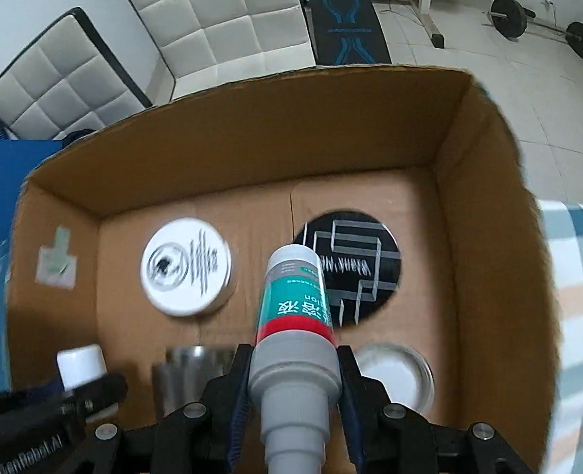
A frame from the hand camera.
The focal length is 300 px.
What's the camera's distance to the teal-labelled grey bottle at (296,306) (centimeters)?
11.7cm

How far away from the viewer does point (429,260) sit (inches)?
7.9in

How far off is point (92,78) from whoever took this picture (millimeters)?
517mm

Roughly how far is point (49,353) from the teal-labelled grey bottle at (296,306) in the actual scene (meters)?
0.213m

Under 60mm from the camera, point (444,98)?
nope

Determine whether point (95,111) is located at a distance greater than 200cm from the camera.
nope

